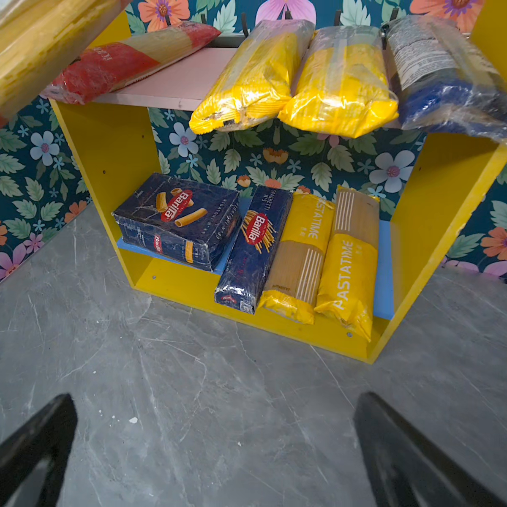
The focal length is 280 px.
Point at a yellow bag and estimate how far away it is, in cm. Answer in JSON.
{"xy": [343, 102], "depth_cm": 21.3}
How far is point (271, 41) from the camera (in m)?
0.298
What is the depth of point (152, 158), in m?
0.618
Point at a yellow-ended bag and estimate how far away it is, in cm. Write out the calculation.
Location: (345, 296)
Endpoints: (325, 260), (376, 265)
Apparent size = √((376 − 325)² + (265 − 260)²) = 51 px
True size ≈ 7.4 cm
Depth = focal length × true size / apparent size = 280 × 7.4 / 51 = 40.6 cm
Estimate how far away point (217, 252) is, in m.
0.478
